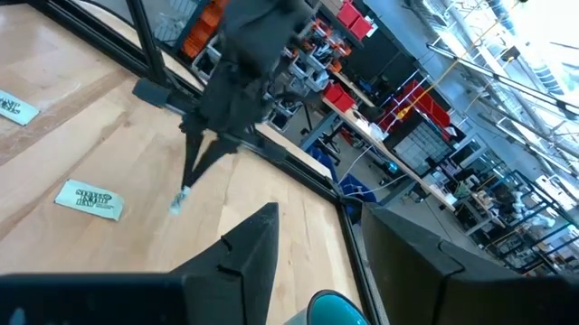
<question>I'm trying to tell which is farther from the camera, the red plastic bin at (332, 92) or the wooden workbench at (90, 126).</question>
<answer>The red plastic bin.</answer>
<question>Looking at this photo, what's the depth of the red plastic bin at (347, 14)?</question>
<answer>About 191.9 centimetres.</answer>
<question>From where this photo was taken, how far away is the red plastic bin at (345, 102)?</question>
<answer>About 220.6 centimetres.</answer>
